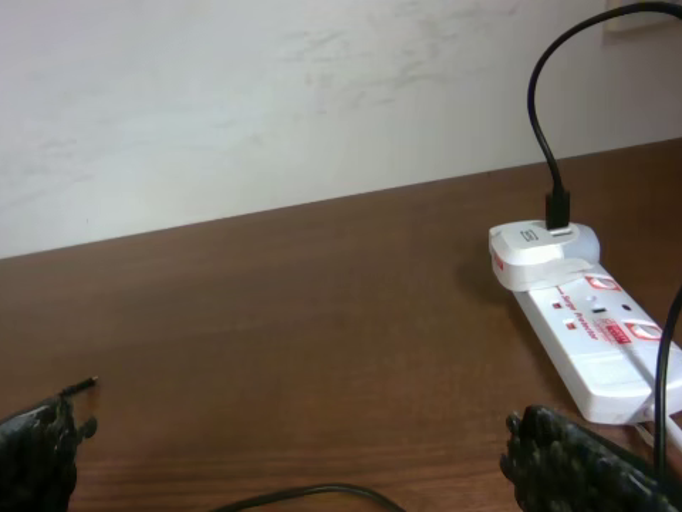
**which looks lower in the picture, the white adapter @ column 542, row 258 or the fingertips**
the fingertips

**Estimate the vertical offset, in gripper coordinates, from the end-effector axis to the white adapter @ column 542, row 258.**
0.068 m down

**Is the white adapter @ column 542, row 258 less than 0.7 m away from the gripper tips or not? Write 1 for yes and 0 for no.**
1

